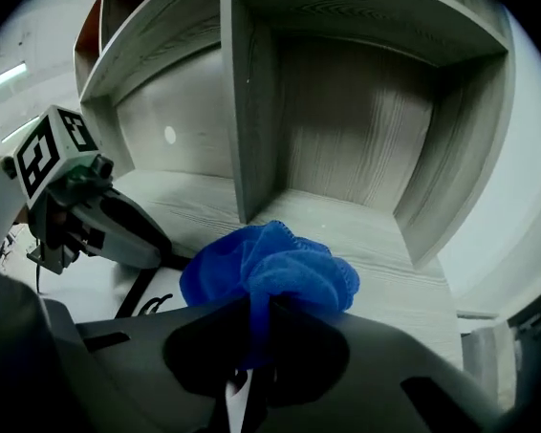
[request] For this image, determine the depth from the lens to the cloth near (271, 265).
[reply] 9.9 centimetres
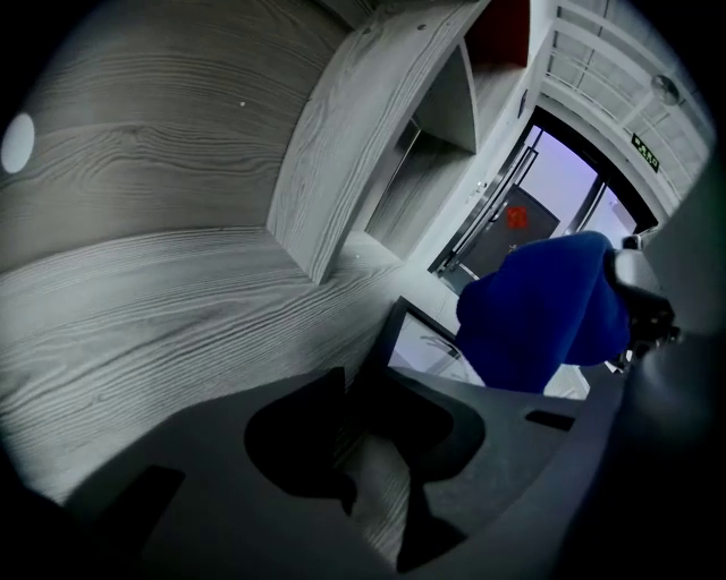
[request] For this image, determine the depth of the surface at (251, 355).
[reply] 9.3 centimetres
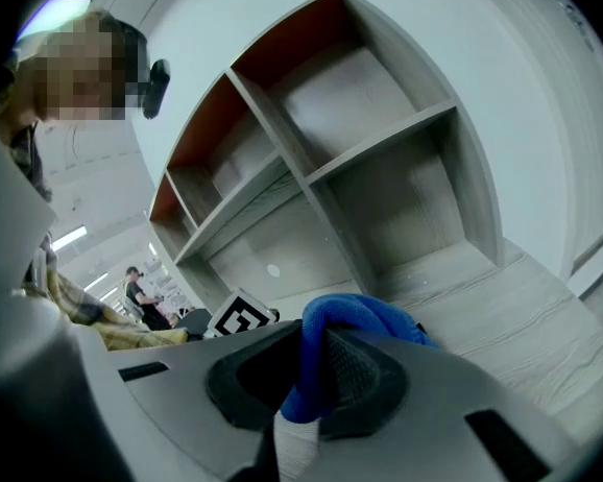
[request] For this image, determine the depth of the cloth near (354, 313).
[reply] 8.9 centimetres
